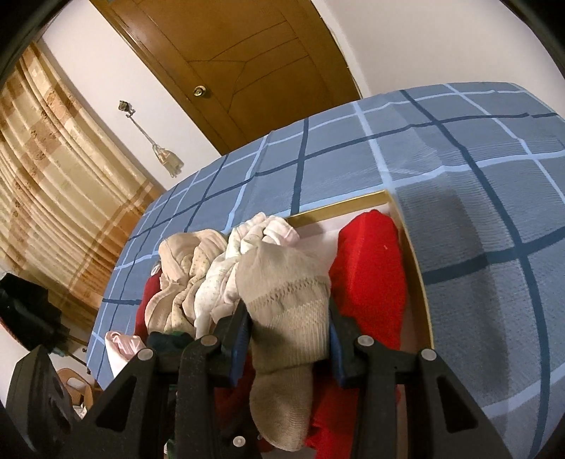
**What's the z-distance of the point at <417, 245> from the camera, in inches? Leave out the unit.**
6

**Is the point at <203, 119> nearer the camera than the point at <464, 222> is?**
No

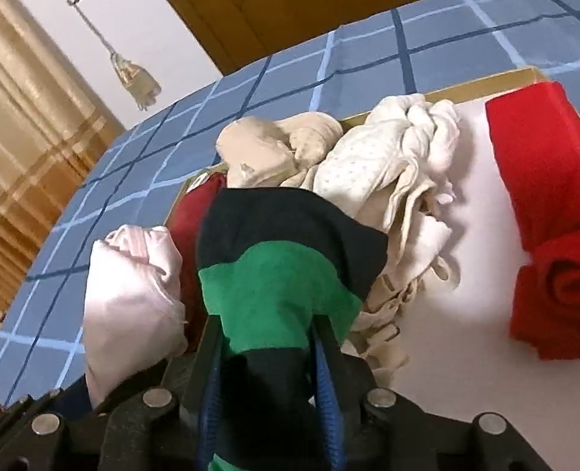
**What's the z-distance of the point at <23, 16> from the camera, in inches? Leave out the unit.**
34

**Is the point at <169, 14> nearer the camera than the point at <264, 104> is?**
No

